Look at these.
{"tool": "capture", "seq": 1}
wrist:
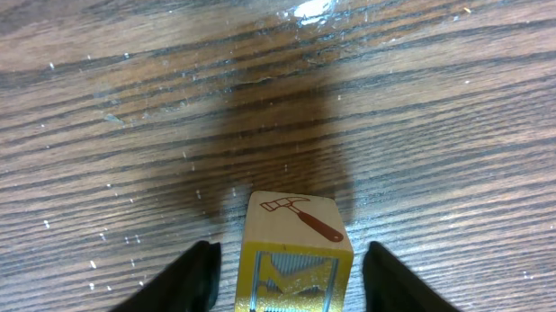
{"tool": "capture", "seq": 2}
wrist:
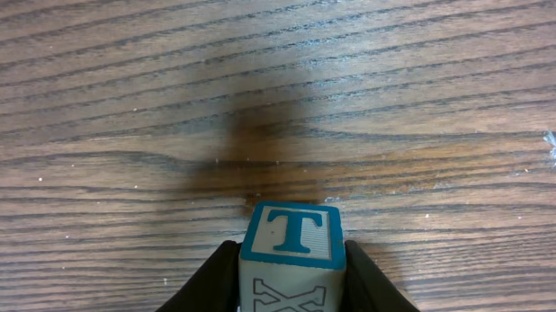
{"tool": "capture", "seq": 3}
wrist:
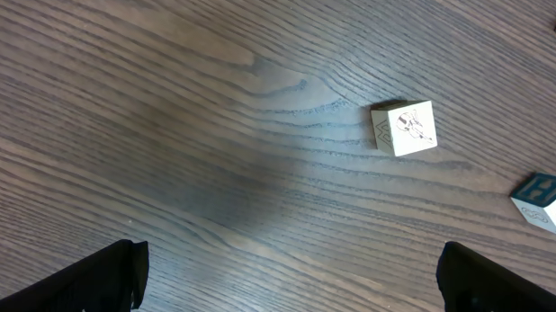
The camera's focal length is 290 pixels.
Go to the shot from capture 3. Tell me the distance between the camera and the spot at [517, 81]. Around 22.0 cm.
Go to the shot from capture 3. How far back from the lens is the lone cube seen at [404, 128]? Around 18.7 cm.
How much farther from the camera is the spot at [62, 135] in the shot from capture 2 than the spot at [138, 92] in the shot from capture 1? 2.0 cm.
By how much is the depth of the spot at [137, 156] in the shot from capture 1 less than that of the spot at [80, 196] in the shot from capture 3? 10.5 cm.
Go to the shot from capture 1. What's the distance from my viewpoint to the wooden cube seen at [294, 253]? Around 7.7 cm.
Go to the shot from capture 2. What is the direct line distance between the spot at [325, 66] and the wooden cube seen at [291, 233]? Around 6.3 cm.
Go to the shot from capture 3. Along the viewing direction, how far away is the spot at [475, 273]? Around 7.2 cm.
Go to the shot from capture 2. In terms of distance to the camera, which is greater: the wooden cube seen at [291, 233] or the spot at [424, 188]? The spot at [424, 188].
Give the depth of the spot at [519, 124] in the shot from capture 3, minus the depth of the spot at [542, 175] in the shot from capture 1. 12.3 cm.
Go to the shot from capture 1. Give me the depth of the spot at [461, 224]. Around 10.9 cm.
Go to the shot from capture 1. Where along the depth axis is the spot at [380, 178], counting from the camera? Around 10.3 cm.
